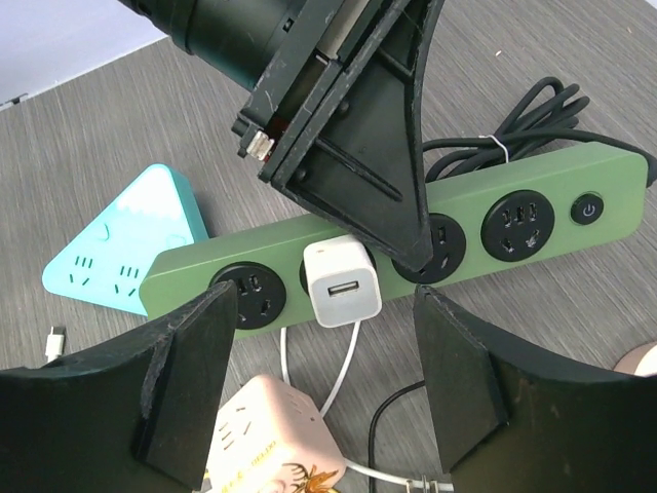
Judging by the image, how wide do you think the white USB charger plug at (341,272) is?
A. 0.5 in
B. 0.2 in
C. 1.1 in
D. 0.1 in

C. 1.1 in

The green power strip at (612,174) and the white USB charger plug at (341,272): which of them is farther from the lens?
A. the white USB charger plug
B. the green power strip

B. the green power strip

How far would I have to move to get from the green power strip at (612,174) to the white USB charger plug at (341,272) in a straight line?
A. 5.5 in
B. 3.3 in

A. 5.5 in

